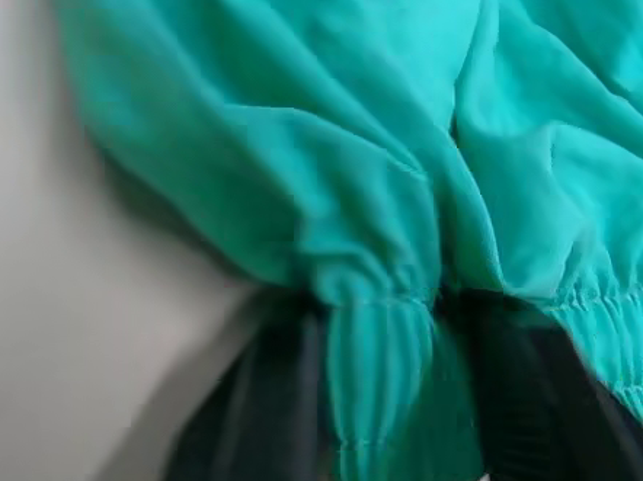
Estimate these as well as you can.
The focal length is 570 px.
- What's the depth to the gathered waistband at x=393, y=395?
- 8.0 centimeters
- Could you work out the distance between the gathered waistband at x=393, y=395 and point x=371, y=330?
- 1.0 centimeters
- Say how far point x=125, y=140 is from point x=633, y=21.
- 14.0 centimeters
- what is the distance from camera to point x=540, y=116 minus the distance to point x=371, y=330
- 5.7 centimeters
- Point x=499, y=462 is how far from the camera?
- 7.2 centimeters
- From the camera's point of view, which is nearer: point x=633, y=21 or point x=154, y=395?
- Point x=154, y=395
